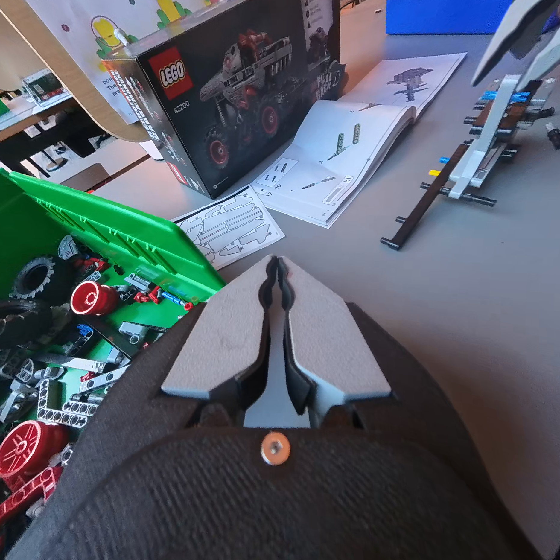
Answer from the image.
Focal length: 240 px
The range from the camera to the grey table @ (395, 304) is 7.0 in.
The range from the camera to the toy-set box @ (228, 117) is 10.5 in.
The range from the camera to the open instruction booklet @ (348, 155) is 10.6 in.
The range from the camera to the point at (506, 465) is 4.7 in.
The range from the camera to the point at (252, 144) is 12.1 in.
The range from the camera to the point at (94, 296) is 8.8 in.
